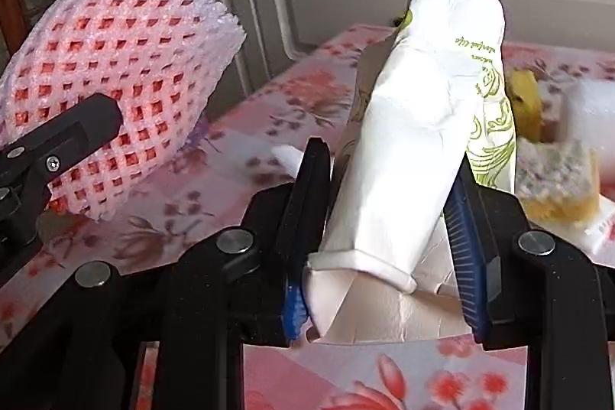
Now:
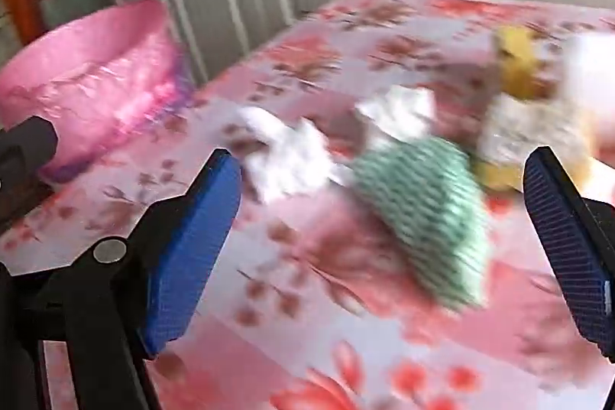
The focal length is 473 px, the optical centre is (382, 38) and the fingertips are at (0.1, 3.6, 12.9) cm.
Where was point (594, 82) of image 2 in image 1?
[595, 125]
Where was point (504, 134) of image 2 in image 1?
[524, 173]
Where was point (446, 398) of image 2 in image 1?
[482, 402]
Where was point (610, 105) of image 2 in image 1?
[610, 145]
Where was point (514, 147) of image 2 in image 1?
[531, 184]
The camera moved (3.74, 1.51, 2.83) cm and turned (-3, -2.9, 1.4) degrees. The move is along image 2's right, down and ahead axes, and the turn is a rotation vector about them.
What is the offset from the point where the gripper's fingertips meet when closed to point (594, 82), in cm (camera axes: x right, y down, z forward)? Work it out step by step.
Match in image 1: (595, 125)
Lens distortion: too large to triangulate
Depth ≈ 27.7 cm
Right of the camera ≈ 13.4 cm
Down from the camera ≈ 2.8 cm
Offset = (right, down, depth) − fingertips = (13.4, 2.8, 27.7) − (0.1, 3.6, 12.9) = (13.3, -0.8, 14.8) cm
Between the fingers? no
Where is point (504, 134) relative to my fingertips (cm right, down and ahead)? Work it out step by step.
Match in image 1: (524, 173)
Lens distortion: too large to triangulate
Depth ≈ 25.6 cm
Right of the camera ≈ 6.8 cm
Down from the camera ≈ 5.4 cm
Offset = (right, down, depth) − fingertips = (6.8, 5.4, 25.6) − (0.1, 3.6, 12.9) = (6.7, 1.8, 12.7) cm
Between the fingers? no
